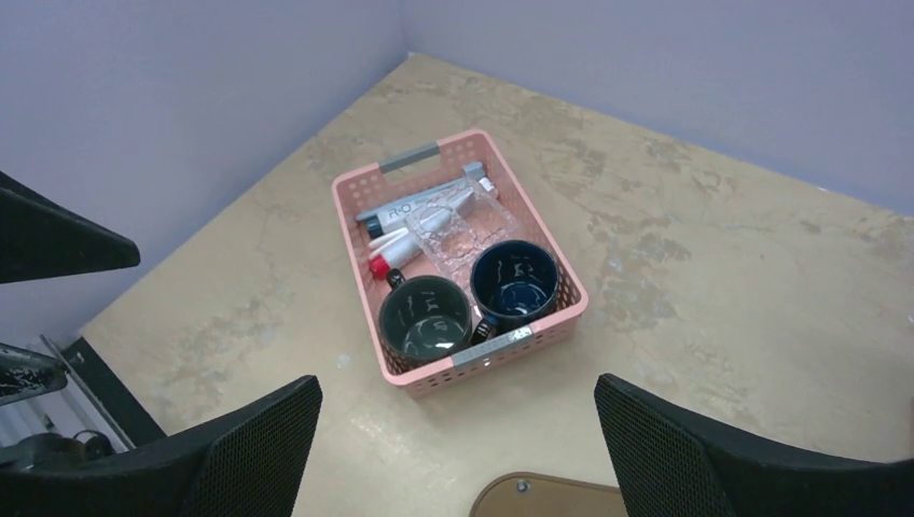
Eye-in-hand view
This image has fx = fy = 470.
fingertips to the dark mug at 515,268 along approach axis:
29.6 centimetres.
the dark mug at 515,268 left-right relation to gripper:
Right.
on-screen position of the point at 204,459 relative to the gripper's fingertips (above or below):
Below.
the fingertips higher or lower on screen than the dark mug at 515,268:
Lower.
